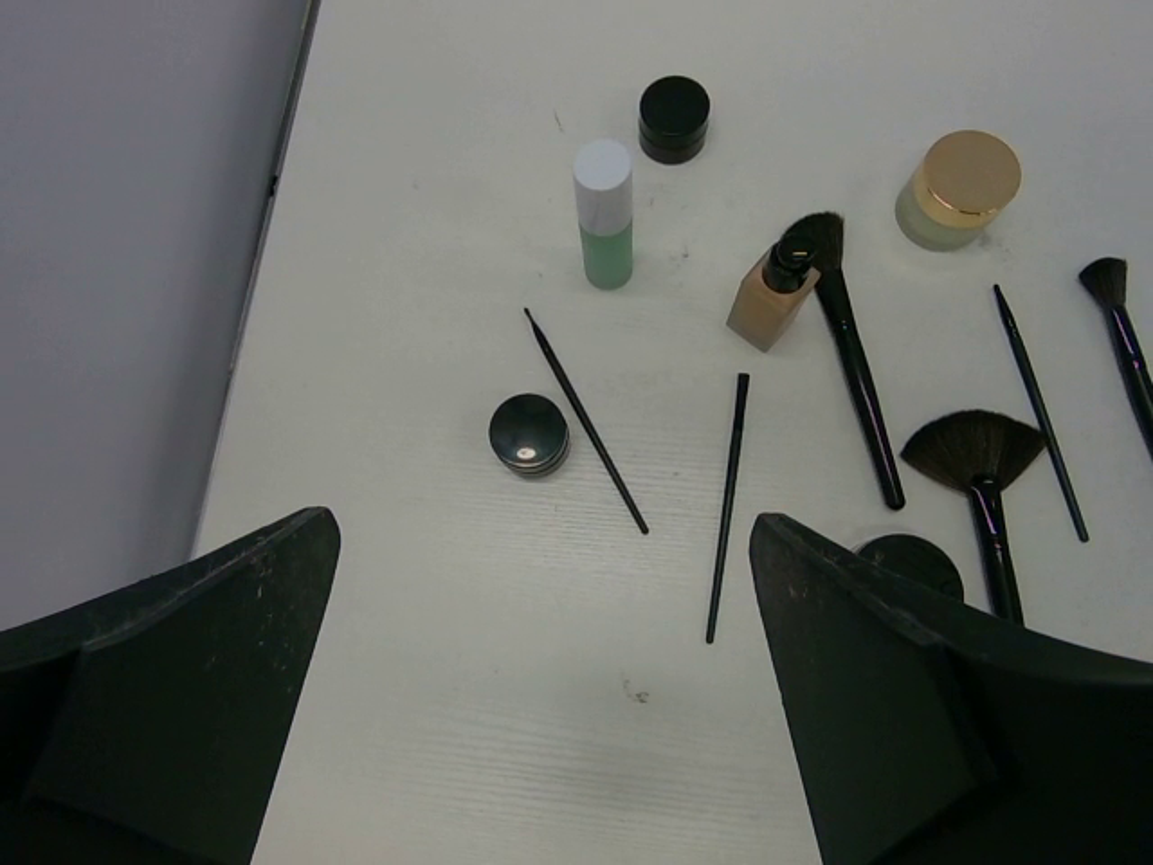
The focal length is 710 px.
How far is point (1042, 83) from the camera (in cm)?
46.3
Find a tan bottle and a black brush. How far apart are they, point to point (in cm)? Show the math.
Tan bottle: pixel (775, 289), depth ≈ 37.0 cm
Black brush: pixel (975, 451), depth ≈ 40.4 cm
Difference across the image ≈ 15.3 cm
Depth difference = 40.4 - 37.0 = 3.4 cm
Total distance = √(difference across the image² + depth difference²) = √(15.3² + 3.4²) = 15.7 cm
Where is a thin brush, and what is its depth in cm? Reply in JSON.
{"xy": [1103, 278], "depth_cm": 42.1}
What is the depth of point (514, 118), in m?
0.490
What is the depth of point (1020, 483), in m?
0.408
